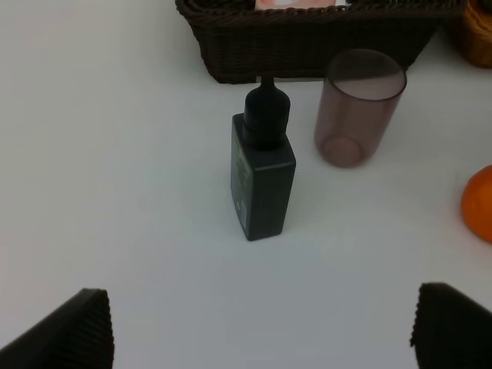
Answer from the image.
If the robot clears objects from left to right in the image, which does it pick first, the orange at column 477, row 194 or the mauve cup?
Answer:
the mauve cup
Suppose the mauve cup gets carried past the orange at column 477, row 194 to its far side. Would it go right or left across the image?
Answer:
right
